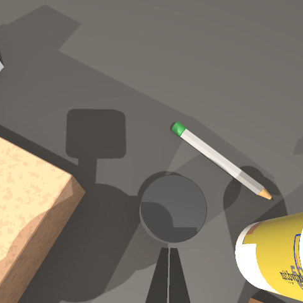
Measure the sideways offset of the pencil located at column 220, row 160 from the jaws. Measure in inches. Roughly is fine. Digits only. Use signs: + is left.
-2
Would the gripper still be short of the cylinder located at column 173, row 209 after advancing 5.8 in in the direction it points?
No
How far to go forward till I'm level with the pencil located at column 220, row 160, in inches? Roughly is fine. Digits only.
4
